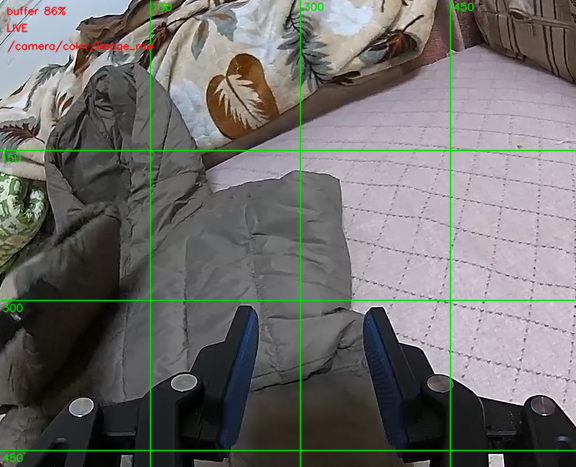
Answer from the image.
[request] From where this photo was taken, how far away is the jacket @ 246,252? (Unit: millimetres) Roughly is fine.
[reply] 288 mm.
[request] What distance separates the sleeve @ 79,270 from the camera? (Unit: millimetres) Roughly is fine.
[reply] 233 mm.
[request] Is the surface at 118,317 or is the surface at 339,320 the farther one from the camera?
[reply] The surface at 118,317.
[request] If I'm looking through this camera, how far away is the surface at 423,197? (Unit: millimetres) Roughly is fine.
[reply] 305 mm.
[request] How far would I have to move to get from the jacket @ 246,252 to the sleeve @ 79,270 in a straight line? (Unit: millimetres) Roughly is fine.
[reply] 136 mm.
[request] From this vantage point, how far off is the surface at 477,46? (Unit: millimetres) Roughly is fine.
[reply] 475 mm.
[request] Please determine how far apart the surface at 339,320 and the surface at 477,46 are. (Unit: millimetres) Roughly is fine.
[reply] 539 mm.
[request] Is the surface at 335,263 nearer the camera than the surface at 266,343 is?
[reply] No.
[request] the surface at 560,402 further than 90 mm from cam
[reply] Yes.
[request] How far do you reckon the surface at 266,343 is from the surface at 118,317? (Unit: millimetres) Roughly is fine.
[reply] 168 mm.
